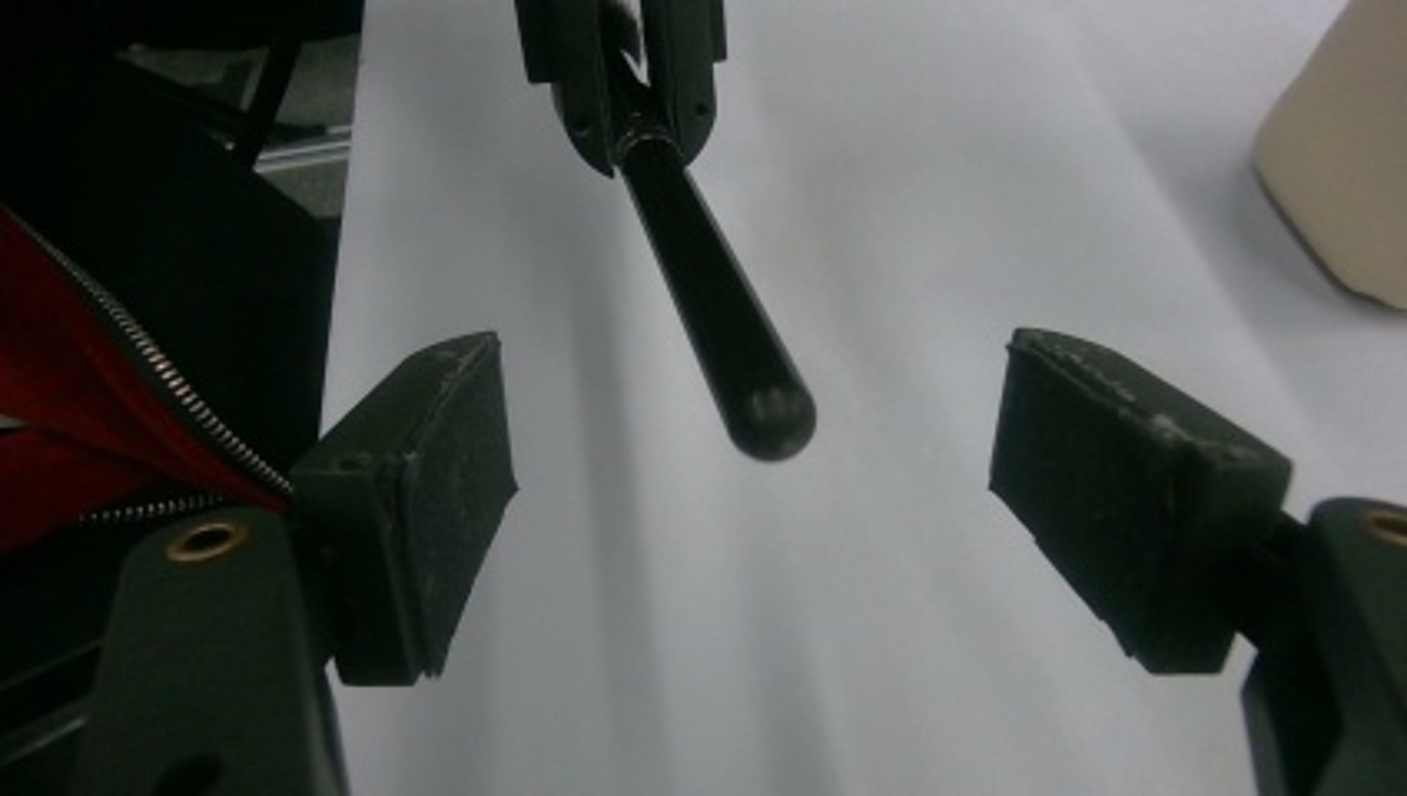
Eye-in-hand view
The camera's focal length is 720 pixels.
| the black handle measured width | 1 centimetre |
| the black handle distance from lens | 9 centimetres |
